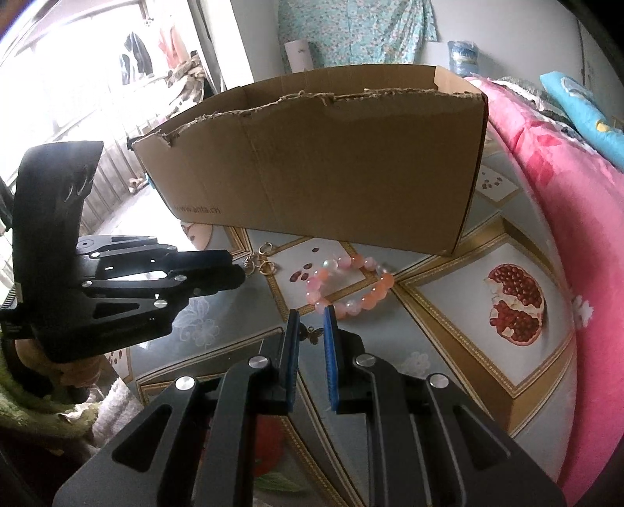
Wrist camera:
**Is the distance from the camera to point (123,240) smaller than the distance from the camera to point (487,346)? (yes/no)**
no

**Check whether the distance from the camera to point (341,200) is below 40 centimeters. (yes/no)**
yes

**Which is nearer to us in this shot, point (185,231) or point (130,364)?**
point (130,364)

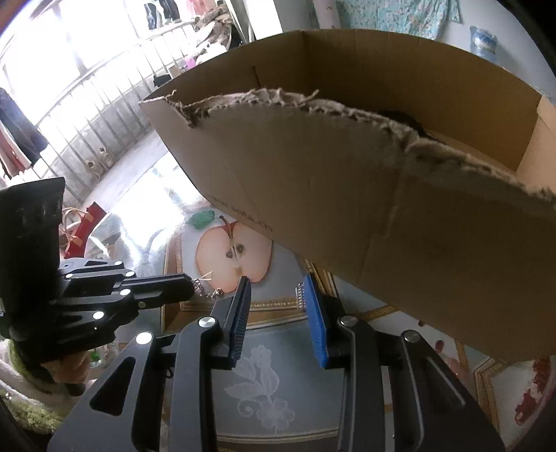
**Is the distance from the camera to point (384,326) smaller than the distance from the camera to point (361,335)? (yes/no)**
no

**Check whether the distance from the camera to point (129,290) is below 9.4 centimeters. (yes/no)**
no

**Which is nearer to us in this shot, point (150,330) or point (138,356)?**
point (138,356)

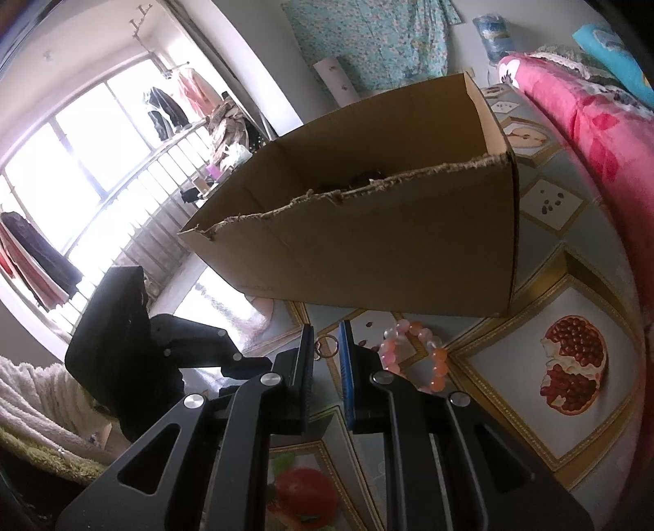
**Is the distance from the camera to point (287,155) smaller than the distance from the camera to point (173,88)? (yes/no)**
yes

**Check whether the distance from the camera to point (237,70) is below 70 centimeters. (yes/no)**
no

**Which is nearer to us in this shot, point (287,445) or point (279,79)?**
point (287,445)

